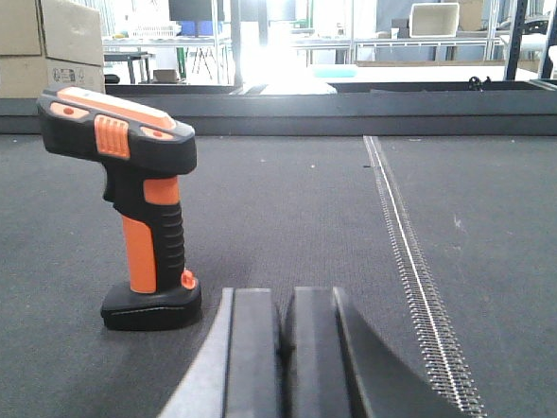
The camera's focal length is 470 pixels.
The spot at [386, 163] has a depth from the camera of 775mm.
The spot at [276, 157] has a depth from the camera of 828mm.
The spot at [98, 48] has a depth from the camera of 1209mm.
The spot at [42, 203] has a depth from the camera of 645mm.
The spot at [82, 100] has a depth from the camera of 326mm.
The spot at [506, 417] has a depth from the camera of 291mm.
